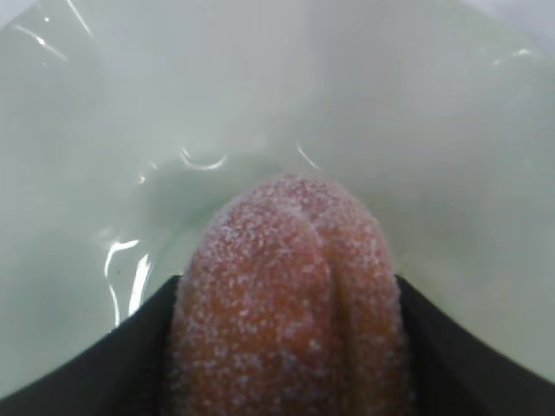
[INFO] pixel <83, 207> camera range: 6 in
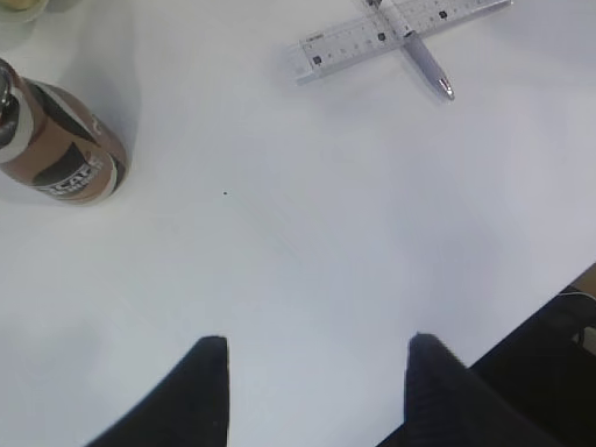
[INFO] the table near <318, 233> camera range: 15 in
